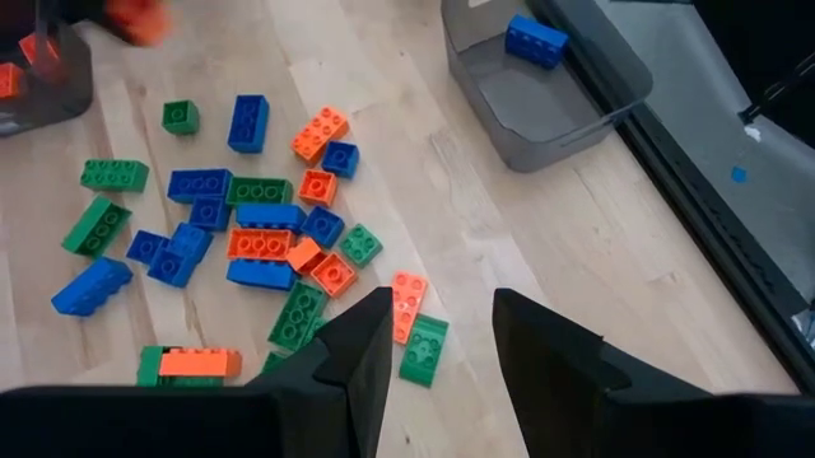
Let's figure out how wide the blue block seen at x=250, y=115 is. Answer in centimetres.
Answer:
3.8 centimetres
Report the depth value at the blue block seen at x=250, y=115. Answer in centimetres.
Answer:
46.6 centimetres
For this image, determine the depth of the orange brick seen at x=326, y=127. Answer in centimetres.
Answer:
45.7 centimetres
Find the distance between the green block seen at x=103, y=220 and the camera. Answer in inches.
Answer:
17.4 inches
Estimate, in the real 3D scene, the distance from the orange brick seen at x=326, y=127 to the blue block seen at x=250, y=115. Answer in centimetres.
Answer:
9.1 centimetres
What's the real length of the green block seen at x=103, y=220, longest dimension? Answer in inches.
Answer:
2.4 inches
